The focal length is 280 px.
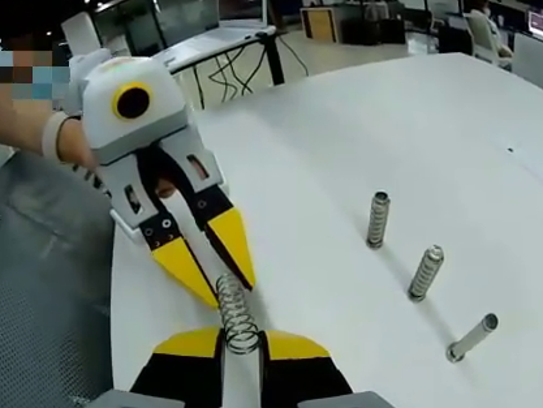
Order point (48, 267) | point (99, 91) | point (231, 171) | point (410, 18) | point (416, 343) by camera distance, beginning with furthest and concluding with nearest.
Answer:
1. point (410, 18)
2. point (231, 171)
3. point (48, 267)
4. point (416, 343)
5. point (99, 91)

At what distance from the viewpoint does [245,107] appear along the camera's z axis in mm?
553

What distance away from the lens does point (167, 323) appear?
0.216 meters

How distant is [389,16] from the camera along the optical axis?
142.60 inches

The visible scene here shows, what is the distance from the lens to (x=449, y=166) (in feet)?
1.013

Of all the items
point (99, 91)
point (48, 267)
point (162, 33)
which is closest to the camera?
point (99, 91)

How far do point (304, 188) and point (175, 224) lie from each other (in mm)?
195

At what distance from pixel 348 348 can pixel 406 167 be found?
237 mm

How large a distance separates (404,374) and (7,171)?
459 mm

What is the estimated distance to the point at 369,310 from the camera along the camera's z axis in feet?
0.654

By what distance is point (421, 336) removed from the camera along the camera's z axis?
0.564 ft

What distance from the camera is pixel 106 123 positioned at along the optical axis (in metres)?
0.148

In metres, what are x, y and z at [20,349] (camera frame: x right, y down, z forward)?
(-0.213, 0.128, 0.137)

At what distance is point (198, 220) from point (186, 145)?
0.195 ft

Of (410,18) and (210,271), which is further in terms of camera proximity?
(410,18)

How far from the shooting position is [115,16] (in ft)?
12.876

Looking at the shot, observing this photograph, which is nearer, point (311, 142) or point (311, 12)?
point (311, 142)

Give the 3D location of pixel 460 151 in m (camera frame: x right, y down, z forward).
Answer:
(0.277, -0.075, 0.328)

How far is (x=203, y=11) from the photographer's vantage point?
430.7 cm

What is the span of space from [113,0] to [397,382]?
20.817 ft

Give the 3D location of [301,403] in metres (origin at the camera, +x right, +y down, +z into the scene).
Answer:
(0.009, 0.051, 0.057)

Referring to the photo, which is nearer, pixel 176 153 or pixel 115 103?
pixel 115 103

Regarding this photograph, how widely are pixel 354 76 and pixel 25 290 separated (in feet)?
2.437
